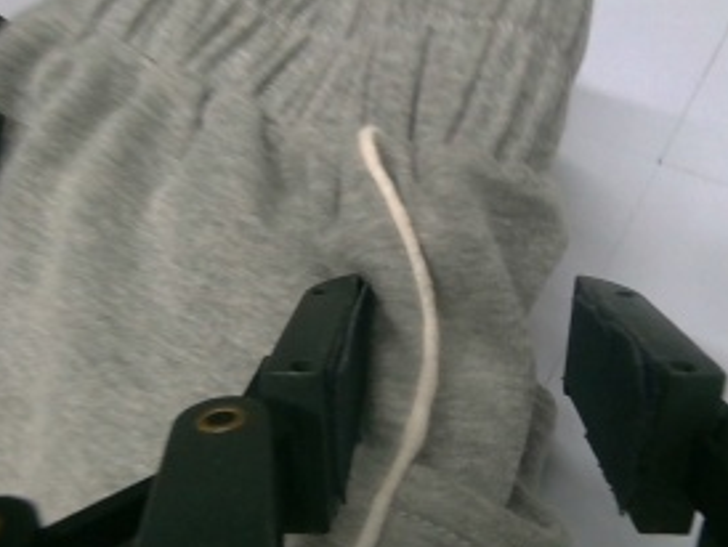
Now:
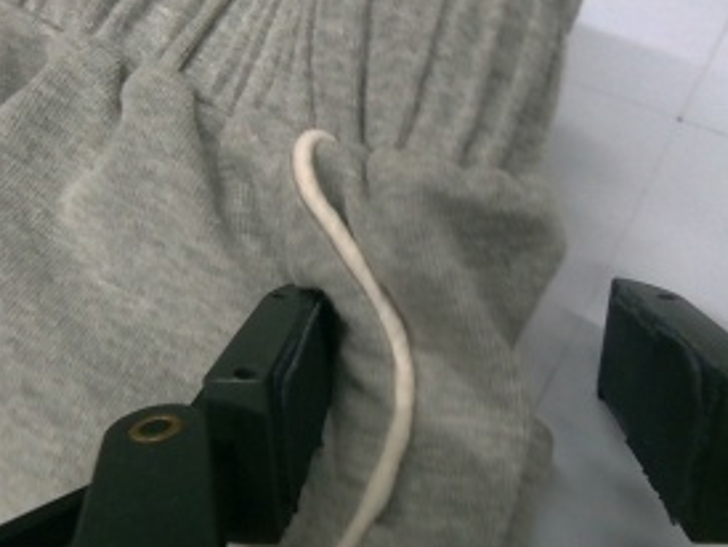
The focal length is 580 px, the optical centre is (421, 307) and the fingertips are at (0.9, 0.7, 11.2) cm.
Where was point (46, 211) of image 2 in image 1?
[134, 208]
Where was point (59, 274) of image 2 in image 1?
[143, 262]
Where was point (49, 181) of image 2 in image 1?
[138, 184]
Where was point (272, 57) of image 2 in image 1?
[333, 85]
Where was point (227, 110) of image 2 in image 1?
[288, 127]
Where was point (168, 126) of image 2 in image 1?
[240, 132]
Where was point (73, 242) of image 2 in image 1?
[154, 234]
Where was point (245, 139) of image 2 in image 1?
[304, 145]
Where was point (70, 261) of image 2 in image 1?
[152, 250]
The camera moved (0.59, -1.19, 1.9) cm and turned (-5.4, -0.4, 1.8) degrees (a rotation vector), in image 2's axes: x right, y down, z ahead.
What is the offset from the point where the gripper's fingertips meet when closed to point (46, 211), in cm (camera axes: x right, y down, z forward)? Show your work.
Match in image 1: (134, 208)
Lens distortion: small
Corrected for the turn = (134, 208) rotated by (5.4, 0.4, -1.8) degrees = (129, 160)
Disparity in x = 129 − 46 = 83 px
Pixels from centre = 129 − 421 = -292 px
Depth = (focal length × move right − pixels from centre × move ahead) ÷ disparity = (580 × 0.59 − (-292) × 1.9) ÷ 83 = (342.2 − (-554.8)) ÷ 83 = 897 ÷ 83 = 10.8 cm
Right of the camera = (x − centre x) × depth ÷ focal length = (46 − 421) × 10.8 ÷ 580 = -7.0 cm
Down from the camera = (y − centre y) × depth ÷ focal length = (211 − 307) × 10.8 ÷ 580 = -1.8 cm
Offset = (right, down, depth) − fingertips = (-7.0, -1.8, 10.8) − (0.9, 0.7, 11.2) = (-7.9, -2.5, -0.4) cm
If I closed now, would that point be between the fingertips? no
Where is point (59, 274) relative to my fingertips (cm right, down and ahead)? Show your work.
Match in image 1: (143, 262)
Lens distortion: small
Corrected for the turn = (143, 262) rotated by (5.4, 0.4, -1.8) degrees = (143, 216)
Disparity in x = 143 − 59 = 84 px
Pixels from centre = 143 − 421 = -278 px
Depth = (focal length × move right − pixels from centre × move ahead) ÷ disparity = (580 × 0.59 − (-278) × 1.9) ÷ 84 = (342.2 − (-528.2)) ÷ 84 = 870.4 ÷ 84 = 10.4 cm
Right of the camera = (x − centre x) × depth ÷ focal length = (59 − 421) × 10.4 ÷ 580 = -6.5 cm
Down from the camera = (y − centre y) × depth ÷ focal length = (274 − 307) × 10.4 ÷ 580 = -0.6 cm
Offset = (right, down, depth) − fingertips = (-6.5, -0.6, 10.4) − (0.9, 0.7, 11.2) = (-7.4, -1.3, -0.8) cm
If I closed now, would that point be between the fingertips? no
